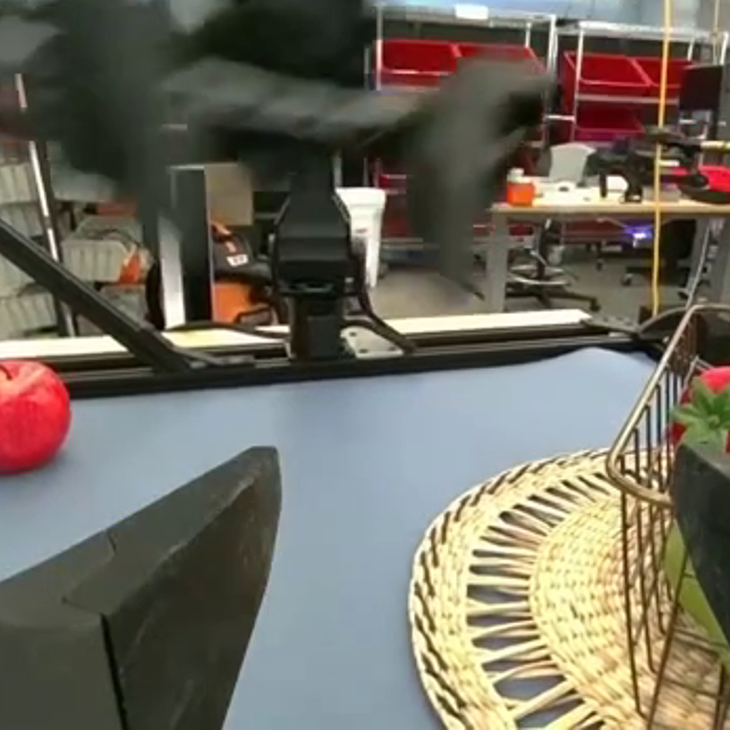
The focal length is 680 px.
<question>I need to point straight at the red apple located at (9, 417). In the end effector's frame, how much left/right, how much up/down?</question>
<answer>left: 10.8in / down: 5.6in</answer>
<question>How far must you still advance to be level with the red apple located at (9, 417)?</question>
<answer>about 12.2in</answer>
